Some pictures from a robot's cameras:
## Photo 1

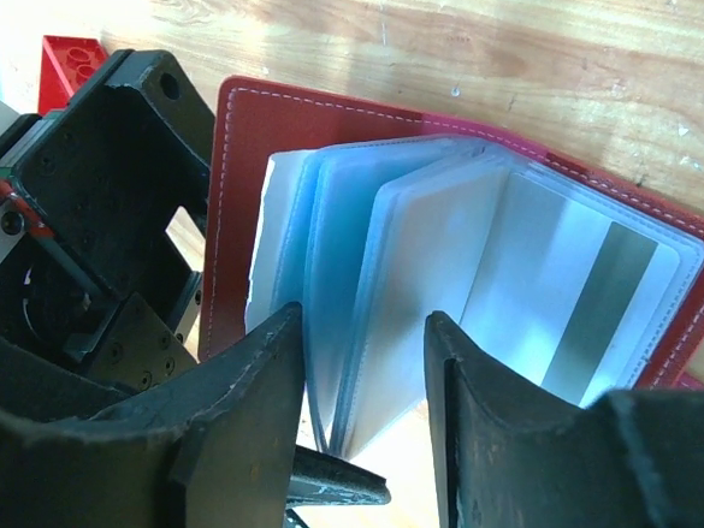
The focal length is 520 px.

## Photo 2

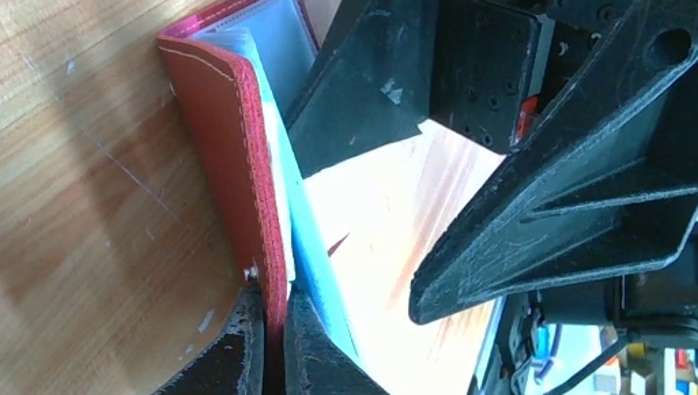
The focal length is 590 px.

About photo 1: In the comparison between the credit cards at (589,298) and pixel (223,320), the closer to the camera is the credit cards at (589,298).
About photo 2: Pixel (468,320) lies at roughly 40.1 centimeters from the camera.
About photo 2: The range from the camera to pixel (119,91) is 15.2 centimeters.
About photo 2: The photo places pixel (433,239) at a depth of 35.0 centimeters.
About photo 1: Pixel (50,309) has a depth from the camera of 15.1 centimeters.
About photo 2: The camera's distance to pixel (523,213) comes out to 14.4 centimeters.
